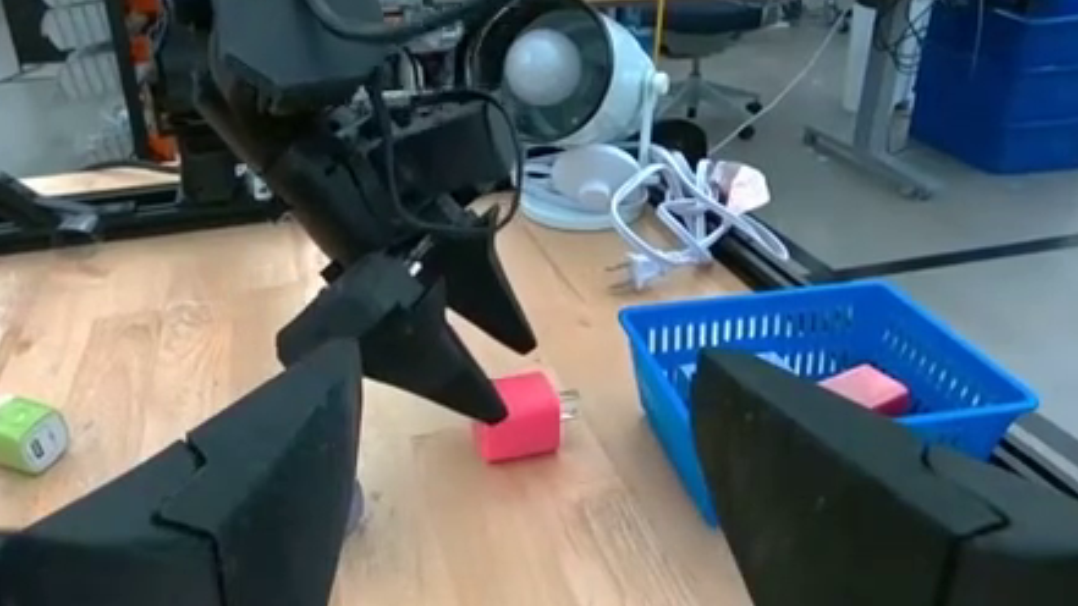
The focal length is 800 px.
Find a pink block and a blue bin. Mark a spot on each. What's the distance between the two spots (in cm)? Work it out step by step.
Pink block: at (526, 436), depth ≈ 39.1 cm
Blue bin: at (829, 328), depth ≈ 43.5 cm
Offset in the image plane ≈ 17.8 cm
Depth offset = 43.5 - 39.1 = 4.4 cm
Distance = √(offset in the image plane² + depth offset²) = √(17.8² + 4.4²) = 18.3 cm
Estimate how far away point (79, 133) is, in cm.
313.6
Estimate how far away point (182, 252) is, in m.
0.63
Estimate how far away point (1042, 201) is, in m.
2.57
